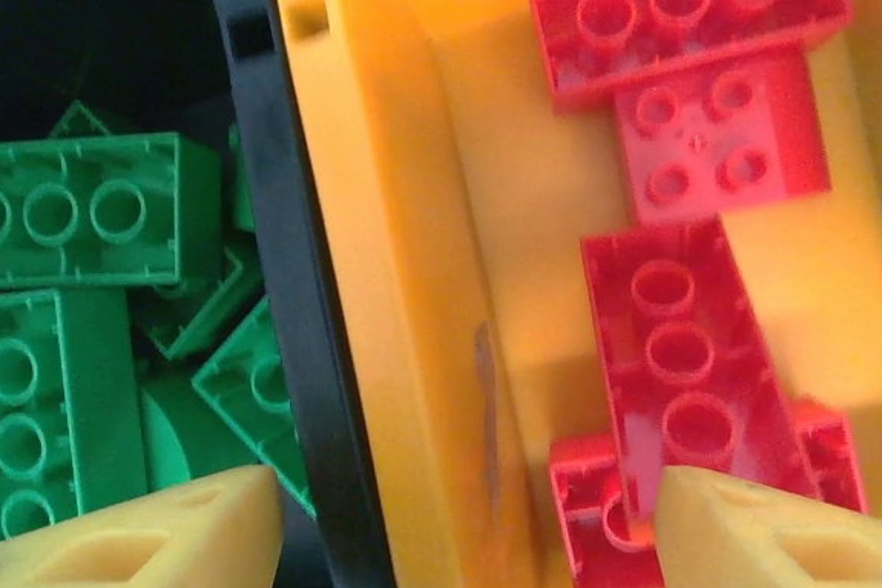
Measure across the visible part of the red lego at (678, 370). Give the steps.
True size ≈ 3.3 cm
Edges: (607, 383), (769, 355)
Size in the image = √((769 − 607)² + (383 − 355)²) = 164 px
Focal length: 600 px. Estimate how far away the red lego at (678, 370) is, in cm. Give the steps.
Depth = focal length × true size / size in the image = 600 × 3.3 / 164 = 12.1 cm
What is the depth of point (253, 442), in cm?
14.7
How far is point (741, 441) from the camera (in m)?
0.123
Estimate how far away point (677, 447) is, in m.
0.121
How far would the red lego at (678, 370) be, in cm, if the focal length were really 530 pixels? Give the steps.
Depth = focal length × true size / size in the image = 530 × 3.3 / 164 = 10.7 cm
